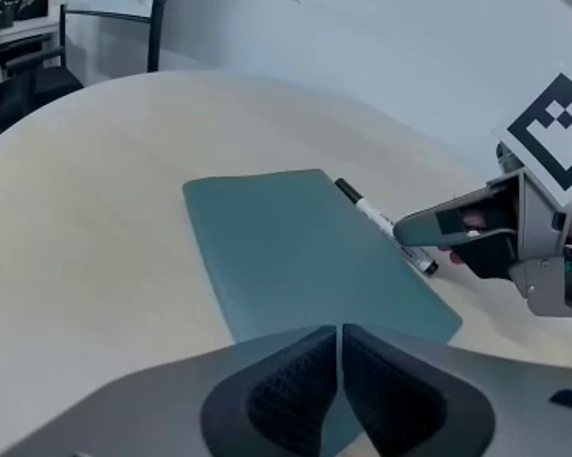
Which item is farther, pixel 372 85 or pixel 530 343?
pixel 372 85

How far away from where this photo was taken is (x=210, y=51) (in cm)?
88.4

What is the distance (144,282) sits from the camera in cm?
15.5

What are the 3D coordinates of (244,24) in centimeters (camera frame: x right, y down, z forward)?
(-20.2, -78.3, 74.1)

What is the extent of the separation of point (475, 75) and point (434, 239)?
680mm

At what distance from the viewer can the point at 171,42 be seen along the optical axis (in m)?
0.959

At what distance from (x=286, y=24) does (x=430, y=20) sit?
48.7cm

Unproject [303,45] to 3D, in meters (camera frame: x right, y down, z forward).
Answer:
(0.032, -0.633, 0.684)

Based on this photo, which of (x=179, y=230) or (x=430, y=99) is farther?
(x=430, y=99)

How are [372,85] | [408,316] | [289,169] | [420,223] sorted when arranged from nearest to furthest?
1. [408,316]
2. [420,223]
3. [289,169]
4. [372,85]

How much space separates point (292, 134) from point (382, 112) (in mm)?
481

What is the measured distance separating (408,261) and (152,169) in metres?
0.273

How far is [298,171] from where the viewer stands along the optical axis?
0.881ft

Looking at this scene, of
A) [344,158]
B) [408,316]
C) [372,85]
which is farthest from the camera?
[372,85]

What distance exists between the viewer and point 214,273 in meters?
0.163

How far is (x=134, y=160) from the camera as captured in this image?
237 millimetres

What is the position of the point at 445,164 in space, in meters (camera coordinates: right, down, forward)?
(0.376, -0.152, 0.462)

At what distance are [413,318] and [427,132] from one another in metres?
0.698

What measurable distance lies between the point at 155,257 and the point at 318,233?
13.1cm

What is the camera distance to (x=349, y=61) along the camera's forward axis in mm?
636

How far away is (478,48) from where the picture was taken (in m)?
0.410

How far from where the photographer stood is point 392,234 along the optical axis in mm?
210

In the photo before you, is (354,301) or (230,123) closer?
(354,301)
